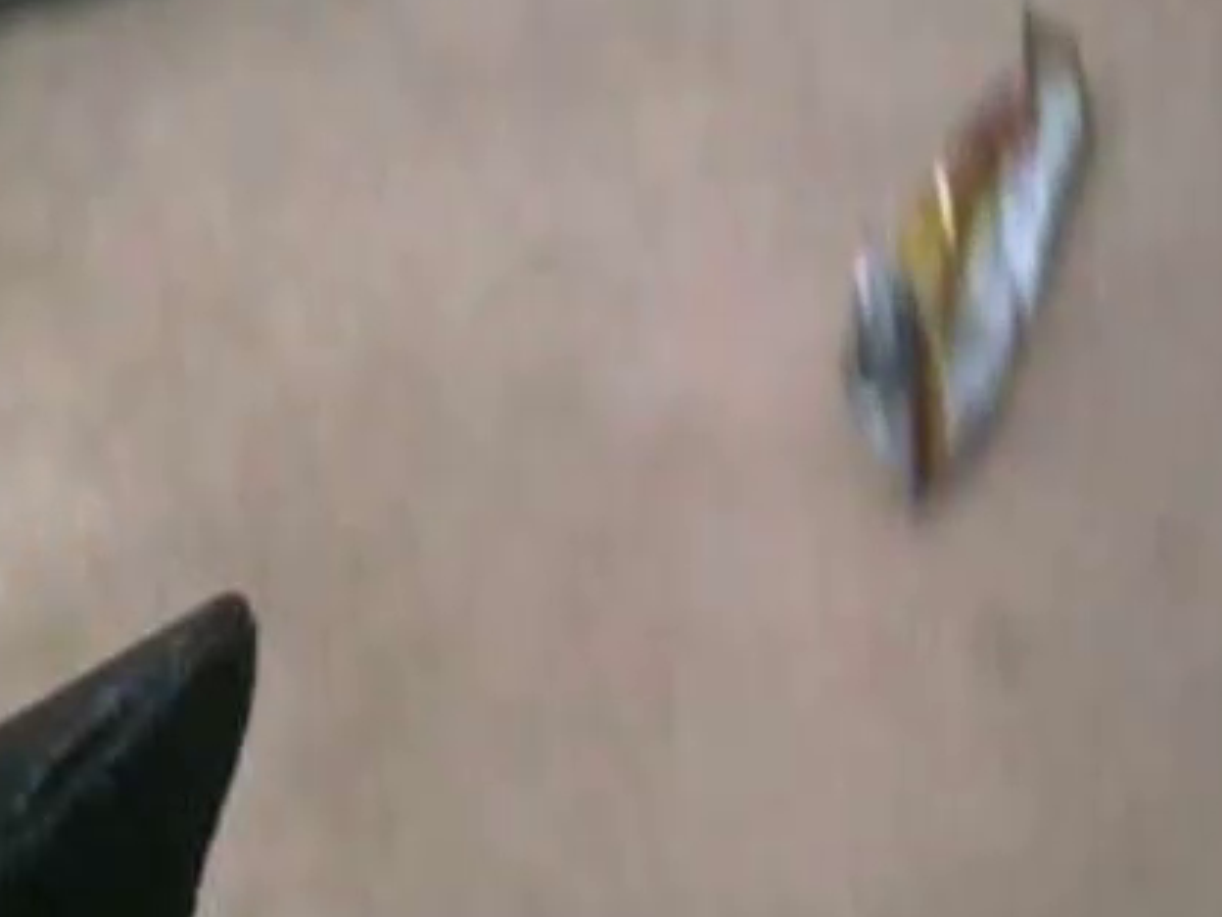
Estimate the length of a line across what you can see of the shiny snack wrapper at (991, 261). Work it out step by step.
Physical size ≈ 6.3 cm
Edge pixels: (904, 226), (1048, 284)
Size in the image = √((1048 − 904)² + (284 − 226)²) = 155 px
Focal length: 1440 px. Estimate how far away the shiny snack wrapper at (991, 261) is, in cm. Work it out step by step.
Depth = focal length × physical size / size in the image = 1440 × 6.3 / 155 = 58.5 cm
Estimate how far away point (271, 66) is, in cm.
79.9
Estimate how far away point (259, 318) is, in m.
0.668
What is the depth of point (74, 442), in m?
0.645
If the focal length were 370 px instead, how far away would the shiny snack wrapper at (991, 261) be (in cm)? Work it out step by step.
Depth = focal length × physical size / size in the image = 370 × 6.3 / 155 = 15.0 cm
